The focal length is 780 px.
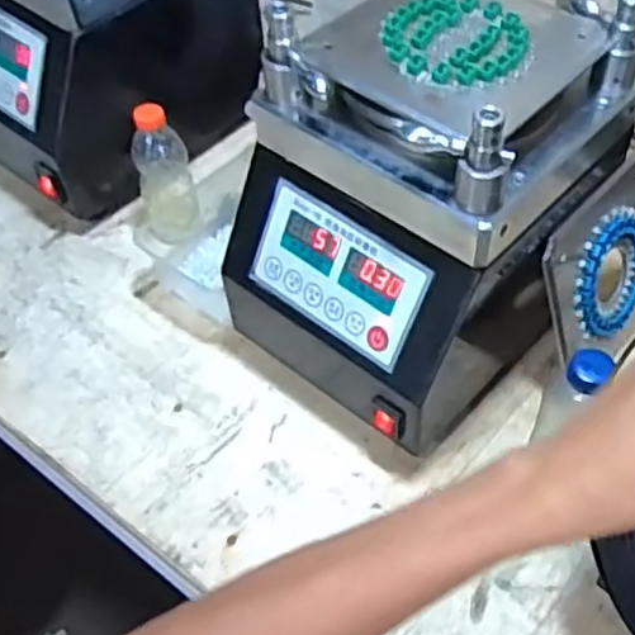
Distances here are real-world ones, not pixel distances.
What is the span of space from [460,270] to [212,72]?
595 mm

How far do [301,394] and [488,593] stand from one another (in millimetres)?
251

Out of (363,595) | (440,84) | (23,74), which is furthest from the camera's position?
(23,74)

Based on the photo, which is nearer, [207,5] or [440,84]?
[440,84]

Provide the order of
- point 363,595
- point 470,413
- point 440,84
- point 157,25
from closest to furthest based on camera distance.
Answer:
point 363,595 → point 440,84 → point 470,413 → point 157,25

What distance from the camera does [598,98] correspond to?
0.60m

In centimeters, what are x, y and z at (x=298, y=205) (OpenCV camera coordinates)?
(-1.2, -8.4, 63.1)

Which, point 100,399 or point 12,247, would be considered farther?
point 12,247

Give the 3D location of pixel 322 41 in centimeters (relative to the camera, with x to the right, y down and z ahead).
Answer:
(0.7, -19.4, 59.5)

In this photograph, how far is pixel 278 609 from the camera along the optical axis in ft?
1.11

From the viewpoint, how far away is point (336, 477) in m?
0.67

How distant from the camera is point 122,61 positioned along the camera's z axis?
88.1 centimetres

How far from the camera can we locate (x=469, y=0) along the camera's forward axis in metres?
0.61

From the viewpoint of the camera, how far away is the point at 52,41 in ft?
2.58

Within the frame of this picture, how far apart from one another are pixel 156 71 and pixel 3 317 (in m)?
0.33

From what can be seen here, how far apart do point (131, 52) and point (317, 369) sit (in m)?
0.42

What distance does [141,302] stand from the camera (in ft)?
2.70

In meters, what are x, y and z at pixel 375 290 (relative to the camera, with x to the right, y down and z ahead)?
(0.046, -0.018, 0.599)

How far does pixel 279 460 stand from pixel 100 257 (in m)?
0.32

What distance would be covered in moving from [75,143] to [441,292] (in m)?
0.46

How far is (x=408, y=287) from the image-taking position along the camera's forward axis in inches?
22.85

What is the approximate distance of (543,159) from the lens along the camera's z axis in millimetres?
553

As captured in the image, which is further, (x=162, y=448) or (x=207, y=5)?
(x=207, y=5)
